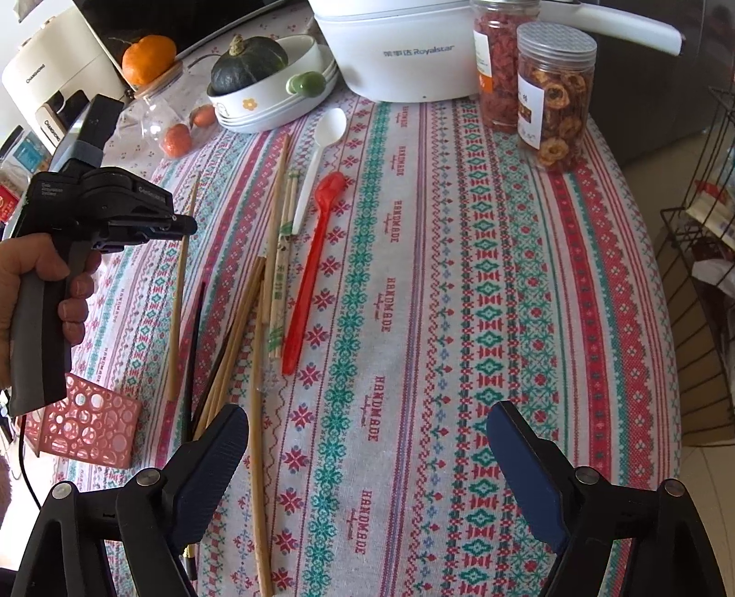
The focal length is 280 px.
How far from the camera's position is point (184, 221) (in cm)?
26.9

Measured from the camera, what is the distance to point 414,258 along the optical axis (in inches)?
9.57

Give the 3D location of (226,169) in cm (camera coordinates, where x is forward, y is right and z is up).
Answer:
(36.0, -17.2, 16.8)

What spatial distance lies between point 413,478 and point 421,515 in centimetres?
2.3

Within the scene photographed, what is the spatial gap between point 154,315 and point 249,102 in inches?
10.04

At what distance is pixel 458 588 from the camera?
0.450 ft

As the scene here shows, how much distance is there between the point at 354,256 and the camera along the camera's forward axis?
10.13 inches

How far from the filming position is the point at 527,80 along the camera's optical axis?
18.4 centimetres

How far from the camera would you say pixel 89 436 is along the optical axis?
0.190 m

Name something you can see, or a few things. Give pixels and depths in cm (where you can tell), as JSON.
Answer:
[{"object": "dark squash", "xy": [257, 69], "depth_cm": 30.9}, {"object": "white spoon", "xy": [331, 126], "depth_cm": 32.0}, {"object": "wire rack", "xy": [698, 207]}, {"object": "pink perforated holder", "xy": [87, 427], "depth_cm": 18.9}, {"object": "white pot", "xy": [400, 46], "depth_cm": 24.4}, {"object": "patterned tablecloth", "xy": [460, 276], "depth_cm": 22.7}]

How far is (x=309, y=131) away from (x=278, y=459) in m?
0.337

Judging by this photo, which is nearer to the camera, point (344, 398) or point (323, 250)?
point (344, 398)

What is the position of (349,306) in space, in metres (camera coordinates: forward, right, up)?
(0.239, -0.014, 0.002)

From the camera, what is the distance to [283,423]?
214 millimetres

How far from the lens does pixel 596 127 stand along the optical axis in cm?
25.6

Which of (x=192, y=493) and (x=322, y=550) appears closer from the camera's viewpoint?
(x=192, y=493)

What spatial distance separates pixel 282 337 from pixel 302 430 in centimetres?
7.0

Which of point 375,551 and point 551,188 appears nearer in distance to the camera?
point 375,551
